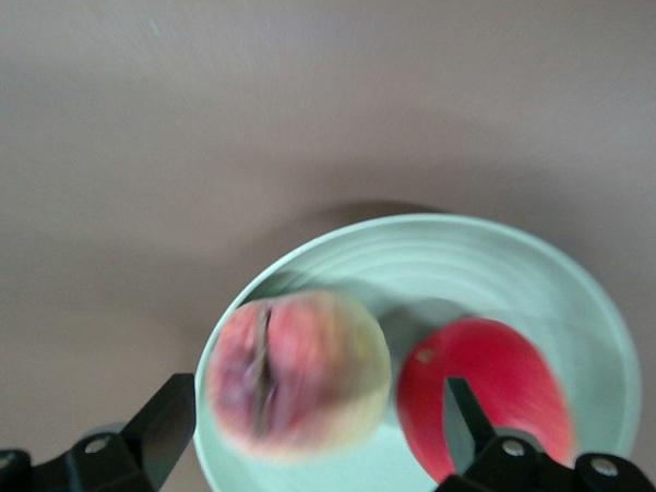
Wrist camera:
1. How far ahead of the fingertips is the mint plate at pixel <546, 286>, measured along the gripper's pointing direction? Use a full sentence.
The approach-axis offset between the TCP and the mint plate at pixel <546, 286> is 2 in.
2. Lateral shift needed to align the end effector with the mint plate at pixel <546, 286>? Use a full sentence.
The lateral move that lines the hand up with the mint plate at pixel <546, 286> is 4 in to the right.
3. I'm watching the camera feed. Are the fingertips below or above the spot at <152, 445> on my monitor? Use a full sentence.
In the 2D image, the fingertips are above the spot at <152, 445>.
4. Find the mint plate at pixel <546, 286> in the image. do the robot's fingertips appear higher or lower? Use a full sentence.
In the image, the robot's fingertips appear lower than the mint plate at pixel <546, 286>.
